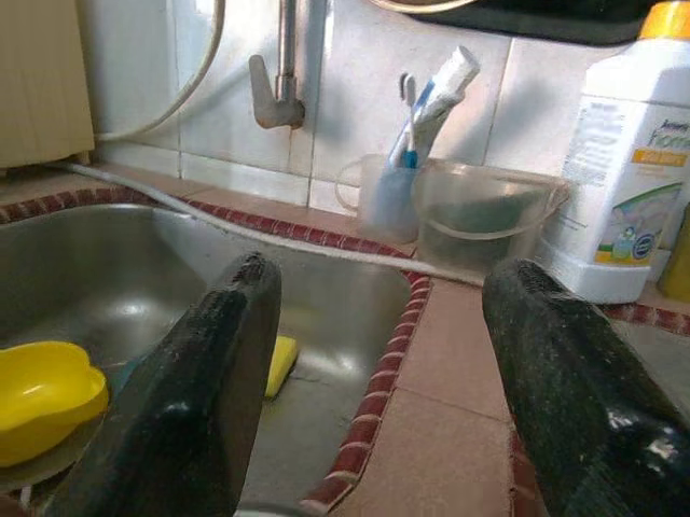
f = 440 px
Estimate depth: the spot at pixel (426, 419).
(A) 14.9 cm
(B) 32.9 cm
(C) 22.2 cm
C
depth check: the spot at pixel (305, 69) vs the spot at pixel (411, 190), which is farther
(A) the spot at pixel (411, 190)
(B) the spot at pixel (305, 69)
B
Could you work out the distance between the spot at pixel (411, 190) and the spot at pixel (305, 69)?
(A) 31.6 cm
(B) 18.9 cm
B
